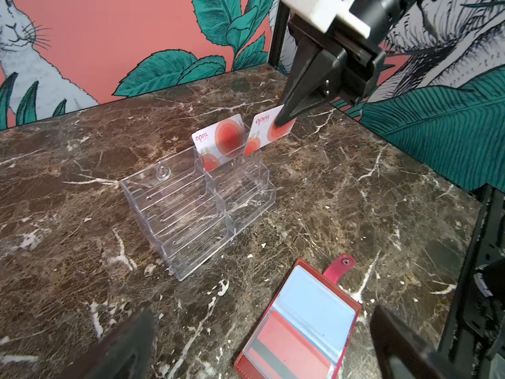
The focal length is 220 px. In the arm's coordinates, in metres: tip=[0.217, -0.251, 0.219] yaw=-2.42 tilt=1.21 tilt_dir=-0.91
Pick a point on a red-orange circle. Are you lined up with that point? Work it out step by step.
Red-orange circle: at (277, 133)
Going straight down, the gripper lands at: (226, 374)
Error right in the image ≈ 0.034 m
Error up in the image ≈ 0.208 m
Image right, in the arm's axes = (cos(yaw), sin(yaw)) = (cos(-2.42), sin(-2.42)) = (-0.751, -0.661)
Image up, in the arm's axes = (-sin(yaw), cos(yaw)) = (0.661, -0.751)
Move = error right × image right + error up × image up = 0.034 × (-0.751, -0.661) + 0.208 × (0.661, -0.751) = (0.112, -0.179) m
Target = tip + move = (0.217, -0.251) + (0.112, -0.179) = (0.329, -0.430) m
Length of the move = √(0.112² + (-0.179)²) = 0.211 m
Lined up (within 0.02 m)? 0.211 ≥ 0.02, so no
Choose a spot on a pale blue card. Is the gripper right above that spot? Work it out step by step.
Pale blue card: at (315, 301)
Going straight down, the gripper lands at: (226, 374)
Error right in the image ≈ 0.112 m
Error up in the image ≈ 0.073 m
Image right, in the arm's axes = (cos(yaw), sin(yaw)) = (cos(-2.42), sin(-2.42)) = (-0.751, -0.661)
Image up, in the arm's axes = (-sin(yaw), cos(yaw)) = (0.661, -0.751)
Move = error right × image right + error up × image up = 0.112 × (-0.751, -0.661) + 0.073 × (0.661, -0.751) = (-0.036, -0.129) m
Target = tip + move = (0.217, -0.251) + (-0.036, -0.129) = (0.181, -0.380) m
Length of the move = √((-0.036)² + (-0.129)²) = 0.134 m
Lined up (within 0.02 m)? 0.134 ≥ 0.02, so no
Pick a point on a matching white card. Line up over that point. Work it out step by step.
Matching white card: at (220, 143)
Going straight down, the gripper lands at: (226, 374)
Error right in the image ≈ -0.039 m
Error up in the image ≈ 0.251 m
Image right, in the arm's axes = (cos(yaw), sin(yaw)) = (cos(-2.42), sin(-2.42)) = (-0.751, -0.661)
Image up, in the arm's axes = (-sin(yaw), cos(yaw)) = (0.661, -0.751)
Move = error right × image right + error up × image up = -0.039 × (-0.751, -0.661) + 0.251 × (0.661, -0.751) = (0.195, -0.163) m
Target = tip + move = (0.217, -0.251) + (0.195, -0.163) = (0.412, -0.414) m
Length of the move = √(0.195² + (-0.163)²) = 0.254 m
Already lined up (within 0.02 m)? 0.254 ≥ 0.02, so no
